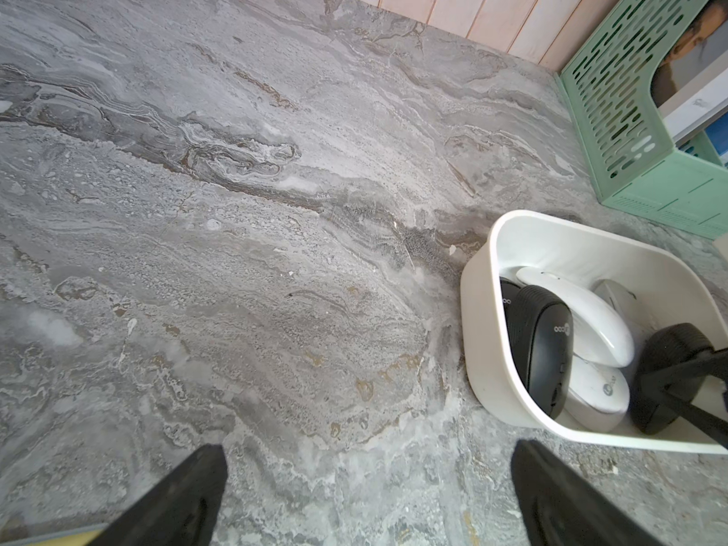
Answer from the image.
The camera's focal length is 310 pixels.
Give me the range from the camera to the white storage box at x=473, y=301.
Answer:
23.8 cm or so.
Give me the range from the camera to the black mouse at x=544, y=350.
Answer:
20.7 cm or so.
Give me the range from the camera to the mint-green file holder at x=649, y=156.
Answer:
34.9 cm or so.
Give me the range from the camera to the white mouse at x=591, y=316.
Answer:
24.1 cm or so.
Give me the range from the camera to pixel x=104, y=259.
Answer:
21.1 cm or so.
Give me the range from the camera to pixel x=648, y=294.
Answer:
31.2 cm or so.
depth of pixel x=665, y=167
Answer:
Pixel x=665, y=167 sits about 34.4 cm away.
